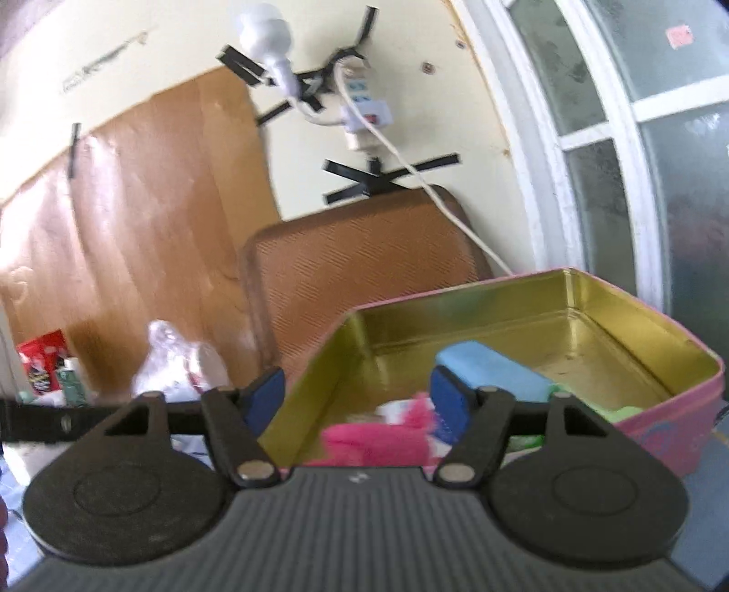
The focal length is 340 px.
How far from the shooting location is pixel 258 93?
0.478 meters

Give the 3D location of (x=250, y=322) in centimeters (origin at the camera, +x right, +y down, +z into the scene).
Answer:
(-17.4, 5.2, 53.5)

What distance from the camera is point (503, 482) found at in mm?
50

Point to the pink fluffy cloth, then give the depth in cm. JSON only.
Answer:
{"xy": [378, 439], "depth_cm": 17.0}

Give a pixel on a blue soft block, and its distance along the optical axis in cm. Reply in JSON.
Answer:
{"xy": [490, 371], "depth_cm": 25.6}

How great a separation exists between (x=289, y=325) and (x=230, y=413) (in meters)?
0.420

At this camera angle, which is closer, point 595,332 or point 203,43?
point 595,332

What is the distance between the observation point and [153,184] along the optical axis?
48.4 cm

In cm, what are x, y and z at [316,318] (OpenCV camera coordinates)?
(-5.8, 4.1, 48.9)

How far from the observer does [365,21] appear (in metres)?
0.460

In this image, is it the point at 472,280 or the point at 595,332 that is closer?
the point at 595,332

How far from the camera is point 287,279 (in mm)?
490

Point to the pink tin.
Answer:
(669, 421)

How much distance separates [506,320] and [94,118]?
0.808 meters

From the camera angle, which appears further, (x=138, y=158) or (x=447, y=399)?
(x=138, y=158)

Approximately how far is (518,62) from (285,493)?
0.630 meters

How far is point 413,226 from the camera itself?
0.491m

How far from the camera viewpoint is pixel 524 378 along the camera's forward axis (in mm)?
230

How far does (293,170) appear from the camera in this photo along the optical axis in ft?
1.654

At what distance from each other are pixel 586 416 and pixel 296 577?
3.00 inches
